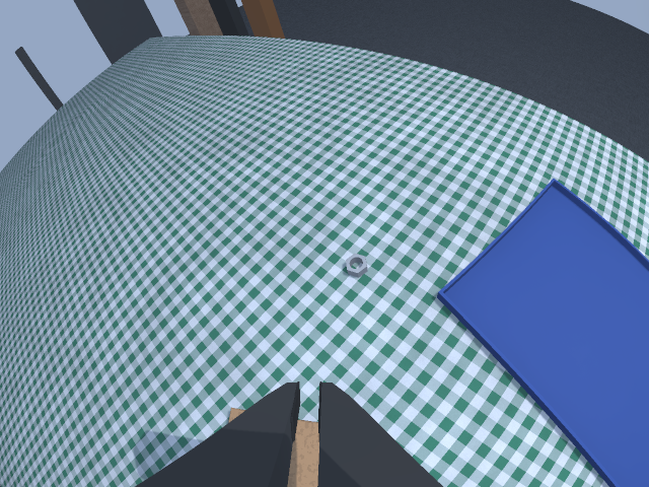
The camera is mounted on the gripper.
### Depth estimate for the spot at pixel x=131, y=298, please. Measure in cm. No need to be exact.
30 cm

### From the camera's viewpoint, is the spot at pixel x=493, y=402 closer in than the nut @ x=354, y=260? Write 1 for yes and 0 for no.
1

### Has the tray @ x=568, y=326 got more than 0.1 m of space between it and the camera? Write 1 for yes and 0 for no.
1

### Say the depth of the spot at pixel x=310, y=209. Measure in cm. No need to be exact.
30 cm

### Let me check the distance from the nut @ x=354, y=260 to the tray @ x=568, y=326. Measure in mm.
182 mm

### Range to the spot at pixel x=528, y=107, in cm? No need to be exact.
33 cm

